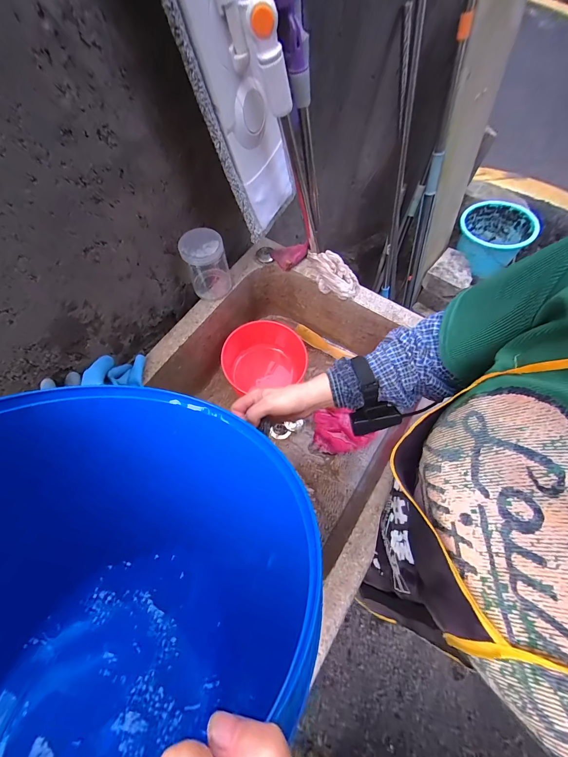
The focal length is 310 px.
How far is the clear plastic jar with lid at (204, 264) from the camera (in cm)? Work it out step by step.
Edges: (194, 229), (221, 298)
Actual size ≈ 15.3 cm
Size in pixels = sqrt((221 - 194)^2 + (298 - 229)^2) = 74 px
Distance = focal length * actual size / size in pixels = 310 * 15.3 / 74 = 64.1 cm
